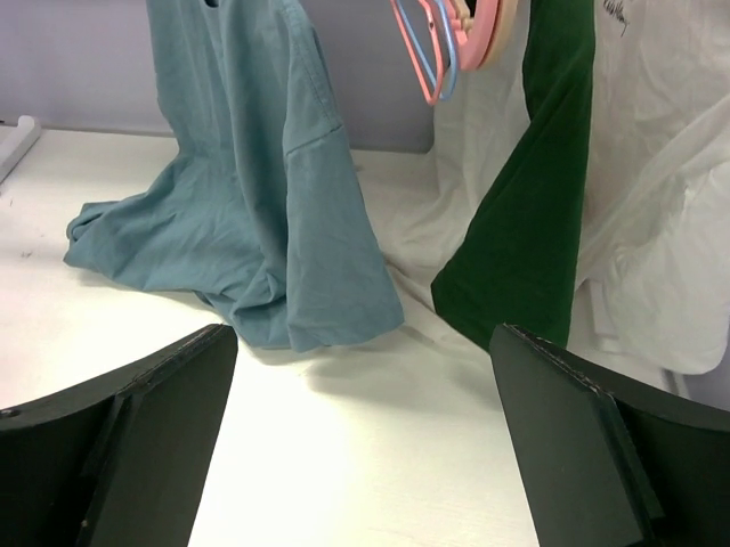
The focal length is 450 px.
Input: nearer the camera? the t-shirt @ (264,194) or the spot at pixel (624,276)
Output: the spot at pixel (624,276)
Input: How far does the spot at pixel (676,499) lie from the point of view of this shot? Measure in inches.
Output: roughly 2.4 inches
Input: Need depth of the spot at pixel (672,245) from the camera. Measure in inches.
Output: roughly 12.3 inches
Input: how far apart the spot at pixel (211,313) and the t-shirt @ (264,194)
Measure in inches.
Output: roughly 7.4 inches
Input: For this photo, is the spot at pixel (211,313) or the spot at pixel (303,197) closer to the camera?
Output: the spot at pixel (303,197)
Input: From this vantage point, how far off is the spot at pixel (137,299)? Measure in inches.
Output: roughly 22.3 inches
Input: The spot at pixel (137,299) and the spot at pixel (676,499): distance? Measure in inches.
Output: roughly 23.6 inches
Input: Checking: how far is the spot at pixel (59,292) from my camera right now? Measure in inches.
Output: roughly 22.7 inches
